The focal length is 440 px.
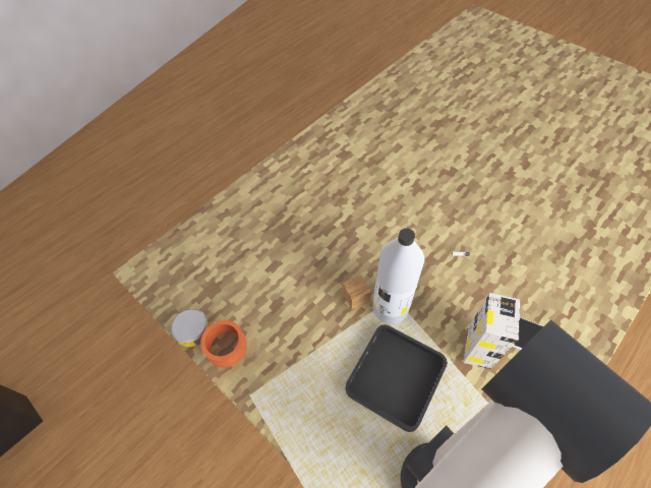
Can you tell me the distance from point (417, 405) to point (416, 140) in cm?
81.5

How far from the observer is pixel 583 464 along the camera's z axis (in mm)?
369

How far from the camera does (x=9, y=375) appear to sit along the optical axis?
196.3 cm

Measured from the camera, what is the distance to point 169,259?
1164mm

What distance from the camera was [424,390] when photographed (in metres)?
0.953

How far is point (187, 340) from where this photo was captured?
1.001 m

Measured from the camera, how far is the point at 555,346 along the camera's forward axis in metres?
0.397

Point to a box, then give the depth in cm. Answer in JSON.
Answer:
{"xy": [492, 330], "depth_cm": 84.0}

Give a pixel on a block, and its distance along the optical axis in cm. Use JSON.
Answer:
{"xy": [356, 292], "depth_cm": 103.9}

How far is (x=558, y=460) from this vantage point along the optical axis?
1.267 feet

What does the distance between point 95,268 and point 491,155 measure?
1.978 meters

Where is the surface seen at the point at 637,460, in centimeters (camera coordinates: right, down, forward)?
(122.1, 84.6, 171.0)

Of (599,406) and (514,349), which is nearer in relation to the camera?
(599,406)

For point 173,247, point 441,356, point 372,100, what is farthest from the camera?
point 372,100

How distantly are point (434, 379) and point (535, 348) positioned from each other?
60.8 centimetres

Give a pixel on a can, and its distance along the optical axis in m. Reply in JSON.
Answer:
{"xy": [189, 327], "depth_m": 1.017}

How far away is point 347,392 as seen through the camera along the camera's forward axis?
37.04 inches

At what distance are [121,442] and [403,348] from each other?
1.410 m

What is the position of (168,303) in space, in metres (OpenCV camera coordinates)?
(-0.393, 0.149, 1.093)

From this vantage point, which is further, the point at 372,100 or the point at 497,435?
the point at 372,100
